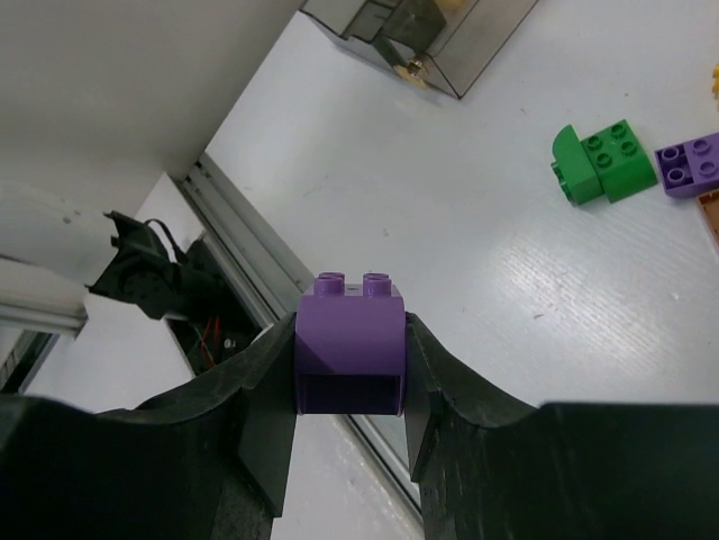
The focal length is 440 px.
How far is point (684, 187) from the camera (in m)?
0.27
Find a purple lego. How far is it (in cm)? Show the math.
Location: (688, 163)
Edges: (686, 142), (699, 194)
Apparent size = √((699 - 686)² + (194 - 142)²) = 54 px
Real size ≈ 3.5 cm
Depth = focal length · real size / apparent size = 440 · 3.5 / 54 = 28.5 cm
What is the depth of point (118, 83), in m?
0.61
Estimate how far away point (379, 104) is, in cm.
48.1
